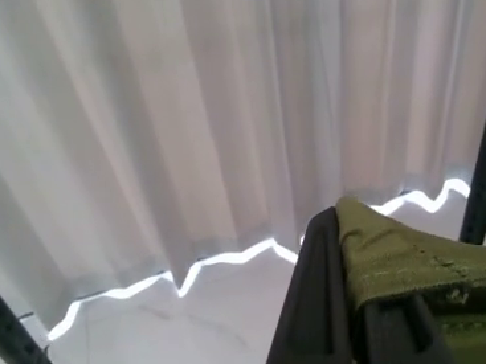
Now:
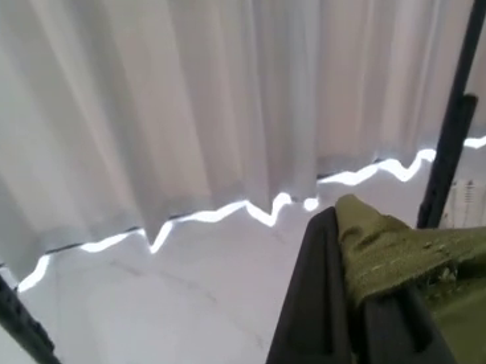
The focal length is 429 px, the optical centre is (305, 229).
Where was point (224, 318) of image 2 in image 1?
[255, 363]
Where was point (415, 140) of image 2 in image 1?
[441, 171]
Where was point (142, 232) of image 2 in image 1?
[169, 275]
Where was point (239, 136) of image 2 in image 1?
[263, 177]
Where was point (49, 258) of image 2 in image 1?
[79, 305]
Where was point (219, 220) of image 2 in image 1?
[246, 261]
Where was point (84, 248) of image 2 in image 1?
[112, 294]
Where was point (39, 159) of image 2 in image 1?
[69, 208]
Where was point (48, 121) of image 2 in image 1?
[77, 171]
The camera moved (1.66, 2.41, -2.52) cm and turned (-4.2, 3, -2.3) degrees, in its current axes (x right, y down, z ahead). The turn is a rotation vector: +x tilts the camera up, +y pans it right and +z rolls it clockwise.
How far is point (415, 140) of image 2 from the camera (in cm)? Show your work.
Same point in image 1: (441, 171)
Lens distortion: small
Corrected for the turn = (441, 171) rotated by (4.2, -3, 2.3) degrees = (421, 145)
Parallax in x = 421 − 415 = 6 px, too small to triangulate
Depth by eye ≈ 168.6 cm
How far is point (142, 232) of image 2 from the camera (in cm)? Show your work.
Same point in image 1: (169, 275)
Lens distortion: small
Corrected for the turn = (169, 275) rotated by (4.2, -3, 2.3) degrees = (143, 238)
Parallax in y = 238 − 232 = 6 px, too small to triangulate
Depth by eye ≈ 145.4 cm
